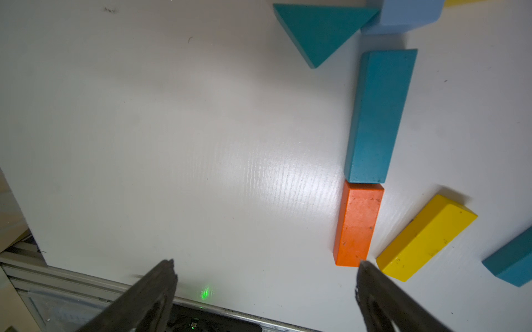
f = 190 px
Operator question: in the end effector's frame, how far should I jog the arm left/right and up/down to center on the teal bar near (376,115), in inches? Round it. 3 inches right; 2 inches up
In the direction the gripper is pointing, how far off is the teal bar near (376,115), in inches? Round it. 3 inches
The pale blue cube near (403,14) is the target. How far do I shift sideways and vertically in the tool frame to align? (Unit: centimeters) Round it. 7 centimeters right; 11 centimeters up
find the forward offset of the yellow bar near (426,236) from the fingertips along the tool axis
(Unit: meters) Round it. 0.06 meters
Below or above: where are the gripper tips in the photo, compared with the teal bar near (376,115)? below
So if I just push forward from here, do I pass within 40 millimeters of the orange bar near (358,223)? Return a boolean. false
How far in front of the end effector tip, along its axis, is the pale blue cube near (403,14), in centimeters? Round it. 6 centimeters
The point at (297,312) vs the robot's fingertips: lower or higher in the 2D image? lower
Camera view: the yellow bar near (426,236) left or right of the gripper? right
